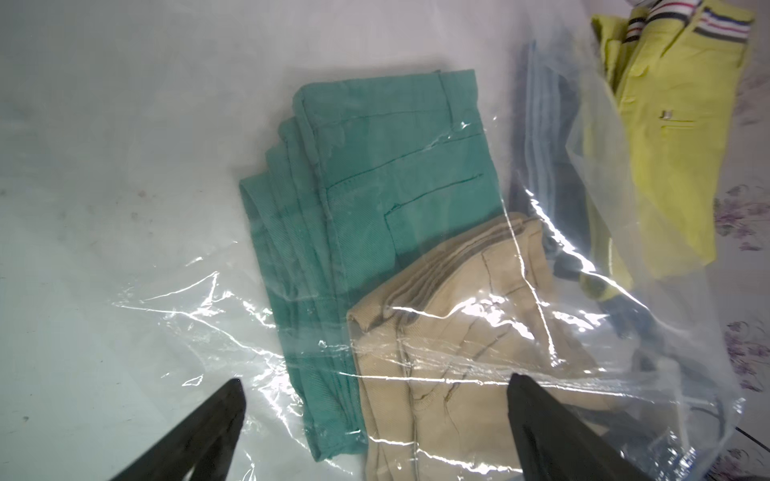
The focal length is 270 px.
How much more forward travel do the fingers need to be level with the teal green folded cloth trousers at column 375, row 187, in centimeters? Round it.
15
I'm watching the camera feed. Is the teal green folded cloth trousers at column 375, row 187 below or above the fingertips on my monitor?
Above.
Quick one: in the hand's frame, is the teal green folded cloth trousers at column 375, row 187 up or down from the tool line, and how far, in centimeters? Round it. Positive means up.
2
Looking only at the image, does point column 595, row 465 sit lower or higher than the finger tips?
Lower.
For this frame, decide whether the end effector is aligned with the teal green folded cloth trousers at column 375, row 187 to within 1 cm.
No.
